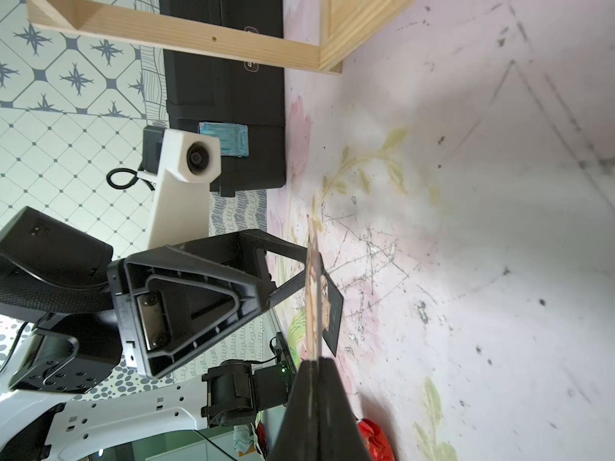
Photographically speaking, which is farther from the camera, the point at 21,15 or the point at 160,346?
the point at 21,15

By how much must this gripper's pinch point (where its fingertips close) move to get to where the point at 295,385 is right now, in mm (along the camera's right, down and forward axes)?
(-7, -5, -16)

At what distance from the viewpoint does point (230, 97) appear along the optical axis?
0.397 metres

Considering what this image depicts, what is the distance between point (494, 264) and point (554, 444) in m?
0.069

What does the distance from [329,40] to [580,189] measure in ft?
0.663

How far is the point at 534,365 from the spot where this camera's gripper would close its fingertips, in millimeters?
94

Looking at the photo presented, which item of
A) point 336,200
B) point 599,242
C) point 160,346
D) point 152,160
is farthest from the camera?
point 336,200

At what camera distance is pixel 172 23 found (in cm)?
19.7

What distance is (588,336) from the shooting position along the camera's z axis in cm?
9.1

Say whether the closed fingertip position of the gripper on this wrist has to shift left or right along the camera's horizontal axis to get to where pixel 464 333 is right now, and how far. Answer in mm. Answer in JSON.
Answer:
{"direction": "right", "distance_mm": 82}

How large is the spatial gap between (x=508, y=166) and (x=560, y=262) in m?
0.042

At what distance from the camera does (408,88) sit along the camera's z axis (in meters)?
0.166

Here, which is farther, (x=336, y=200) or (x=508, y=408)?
(x=336, y=200)

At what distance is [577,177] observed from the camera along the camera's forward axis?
0.090 meters

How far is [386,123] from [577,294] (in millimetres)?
143

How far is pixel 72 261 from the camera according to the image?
0.616ft

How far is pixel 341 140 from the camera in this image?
0.256 metres

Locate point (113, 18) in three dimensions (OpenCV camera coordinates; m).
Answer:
(-0.139, -0.142, 0.185)

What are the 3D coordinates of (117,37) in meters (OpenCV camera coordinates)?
(-0.139, -0.131, 0.189)

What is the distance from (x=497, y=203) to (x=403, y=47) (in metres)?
0.117

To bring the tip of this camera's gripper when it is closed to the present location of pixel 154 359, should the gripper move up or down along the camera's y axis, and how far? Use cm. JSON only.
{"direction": "down", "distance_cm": 1.8}

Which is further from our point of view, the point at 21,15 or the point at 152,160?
the point at 21,15

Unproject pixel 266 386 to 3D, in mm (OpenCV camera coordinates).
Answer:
(-74, 262, 475)

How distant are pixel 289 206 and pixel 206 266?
1.058 feet

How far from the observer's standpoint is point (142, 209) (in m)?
0.610

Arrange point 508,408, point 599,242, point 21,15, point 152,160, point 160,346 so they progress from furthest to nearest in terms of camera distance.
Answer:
point 21,15 > point 152,160 > point 160,346 > point 508,408 > point 599,242

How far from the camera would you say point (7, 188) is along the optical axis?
0.522m
